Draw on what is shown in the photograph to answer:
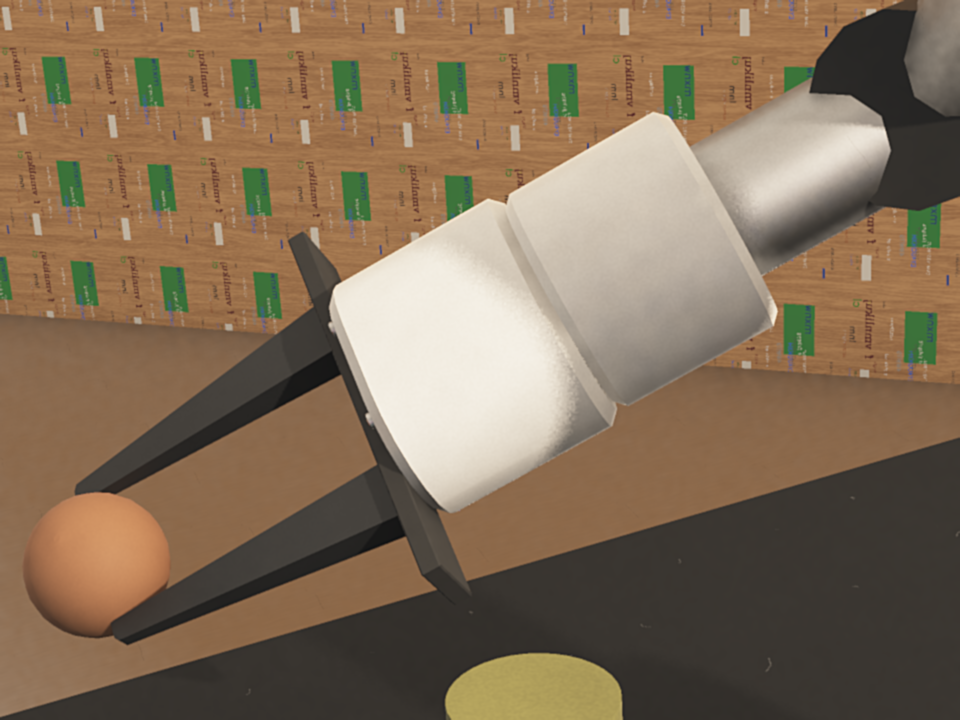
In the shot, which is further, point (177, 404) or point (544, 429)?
point (177, 404)

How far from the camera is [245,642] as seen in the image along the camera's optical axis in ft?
7.43

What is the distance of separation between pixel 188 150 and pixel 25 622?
122.4 cm

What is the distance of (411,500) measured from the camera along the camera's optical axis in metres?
0.48

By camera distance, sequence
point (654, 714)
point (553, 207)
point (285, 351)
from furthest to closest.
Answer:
point (654, 714), point (285, 351), point (553, 207)

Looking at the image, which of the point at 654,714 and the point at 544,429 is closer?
the point at 544,429

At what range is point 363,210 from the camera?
3240 millimetres

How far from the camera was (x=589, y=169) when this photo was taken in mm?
488

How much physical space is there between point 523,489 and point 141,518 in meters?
2.15

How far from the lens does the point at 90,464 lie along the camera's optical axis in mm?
2845

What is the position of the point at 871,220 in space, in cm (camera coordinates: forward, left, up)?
(291.6, -64.0, 22.8)

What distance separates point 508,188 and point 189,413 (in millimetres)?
2611

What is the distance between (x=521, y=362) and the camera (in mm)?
479

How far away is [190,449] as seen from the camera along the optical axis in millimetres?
537

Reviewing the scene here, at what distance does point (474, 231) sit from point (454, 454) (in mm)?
64

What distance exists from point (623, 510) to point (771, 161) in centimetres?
211.0

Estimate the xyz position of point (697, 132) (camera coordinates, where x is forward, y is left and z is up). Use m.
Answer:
(2.969, -0.362, 0.378)

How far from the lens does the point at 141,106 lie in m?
3.33

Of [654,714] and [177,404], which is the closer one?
[654,714]

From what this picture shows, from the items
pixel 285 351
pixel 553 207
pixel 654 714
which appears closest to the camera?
pixel 553 207

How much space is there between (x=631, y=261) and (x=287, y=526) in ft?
0.40

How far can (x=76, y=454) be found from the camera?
288.7cm

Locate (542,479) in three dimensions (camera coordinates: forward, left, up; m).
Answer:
(2.690, -0.094, -0.180)
